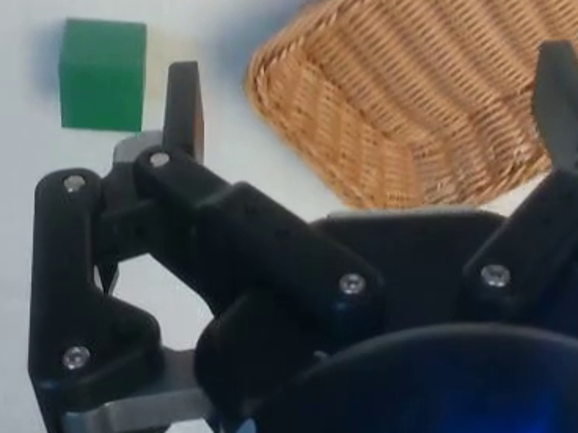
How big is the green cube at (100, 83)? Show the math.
True size ≈ 6.7 cm
Endpoints: (99, 128), (103, 20)
Size in pixels = √((103 - 99)² + (128 - 20)²) = 108 px
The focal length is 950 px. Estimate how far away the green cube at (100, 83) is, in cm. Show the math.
Depth = focal length · true size / size in pixels = 950 · 6.7 / 108 = 58.9 cm
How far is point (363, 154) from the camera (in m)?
0.628
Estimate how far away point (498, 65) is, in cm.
60.6
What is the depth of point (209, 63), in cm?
61.7
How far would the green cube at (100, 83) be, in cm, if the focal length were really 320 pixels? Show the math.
Depth = focal length · true size / size in pixels = 320 · 6.7 / 108 = 19.9 cm
